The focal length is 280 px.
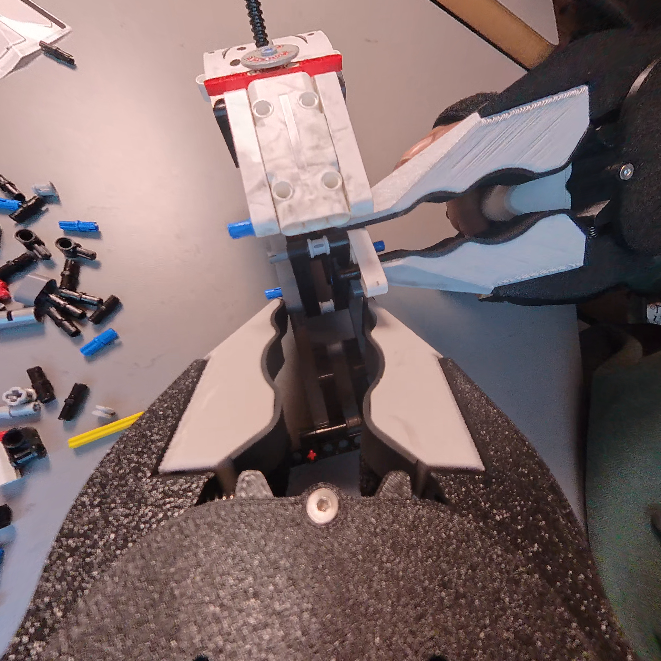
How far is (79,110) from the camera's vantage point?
16.6 centimetres

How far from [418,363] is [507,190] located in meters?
0.11

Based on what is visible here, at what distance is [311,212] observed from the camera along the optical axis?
0.09 metres

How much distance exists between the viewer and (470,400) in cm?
7.9

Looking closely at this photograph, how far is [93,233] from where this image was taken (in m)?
0.15

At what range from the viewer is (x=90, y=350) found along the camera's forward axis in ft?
0.43

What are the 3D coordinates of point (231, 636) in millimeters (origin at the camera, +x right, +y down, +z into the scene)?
(-14, 42, 38)

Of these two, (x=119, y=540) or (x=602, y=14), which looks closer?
(x=119, y=540)

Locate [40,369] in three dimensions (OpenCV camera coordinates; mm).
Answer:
(-127, 17, 122)

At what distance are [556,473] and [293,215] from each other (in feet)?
0.83

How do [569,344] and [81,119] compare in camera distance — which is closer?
[81,119]

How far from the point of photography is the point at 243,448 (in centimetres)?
6.6

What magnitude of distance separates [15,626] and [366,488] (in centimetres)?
14.6

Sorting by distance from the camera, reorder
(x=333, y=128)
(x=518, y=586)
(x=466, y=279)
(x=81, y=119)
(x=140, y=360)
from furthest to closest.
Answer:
(x=81, y=119) > (x=140, y=360) > (x=466, y=279) > (x=333, y=128) > (x=518, y=586)

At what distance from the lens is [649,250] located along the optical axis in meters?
0.12

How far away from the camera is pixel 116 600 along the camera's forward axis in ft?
0.14

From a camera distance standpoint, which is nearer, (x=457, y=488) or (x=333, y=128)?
(x=457, y=488)

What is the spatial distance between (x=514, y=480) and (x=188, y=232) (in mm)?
188

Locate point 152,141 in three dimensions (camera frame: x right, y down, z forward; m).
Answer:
(-0.114, -0.121, 0.177)

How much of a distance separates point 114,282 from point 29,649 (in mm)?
146

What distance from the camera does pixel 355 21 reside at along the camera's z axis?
0.29 m

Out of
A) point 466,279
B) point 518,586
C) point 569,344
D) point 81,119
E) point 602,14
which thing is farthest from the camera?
point 602,14

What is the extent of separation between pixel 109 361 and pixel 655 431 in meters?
0.32
